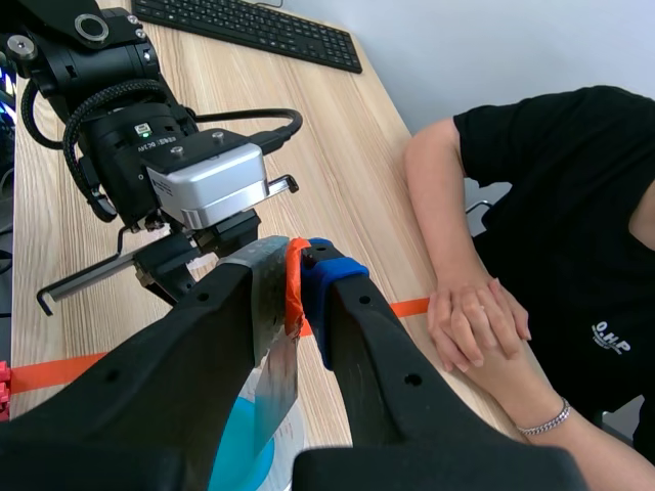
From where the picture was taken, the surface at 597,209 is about 21.0 inches away.
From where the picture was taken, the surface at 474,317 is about 17.6 inches away.
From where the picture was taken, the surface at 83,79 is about 8.6 inches away.
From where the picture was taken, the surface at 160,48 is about 23.0 inches away.
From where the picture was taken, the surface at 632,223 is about 20.0 inches away.
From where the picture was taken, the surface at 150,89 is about 9.2 inches away.
